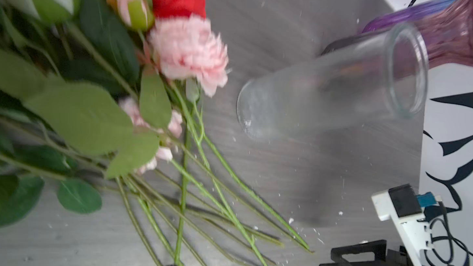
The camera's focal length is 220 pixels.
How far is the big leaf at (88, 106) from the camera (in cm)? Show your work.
Real size ≈ 4.4 cm
Opposite edges: (62, 137), (104, 89)
Size in pixels = √((104 - 62)² + (137 - 89)²) = 64 px
Depth = focal length × real size / size in pixels = 220 × 4.4 / 64 = 15.1 cm
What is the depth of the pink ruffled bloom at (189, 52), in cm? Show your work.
Real size ≈ 5.9 cm
Opposite edges: (178, 78), (205, 19)
Size in pixels = √((205 - 178)² + (78 - 19)²) = 65 px
Depth = focal length × real size / size in pixels = 220 × 5.9 / 65 = 20.0 cm
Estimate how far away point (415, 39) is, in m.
0.172
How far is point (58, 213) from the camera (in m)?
0.203
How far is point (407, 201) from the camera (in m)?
0.255
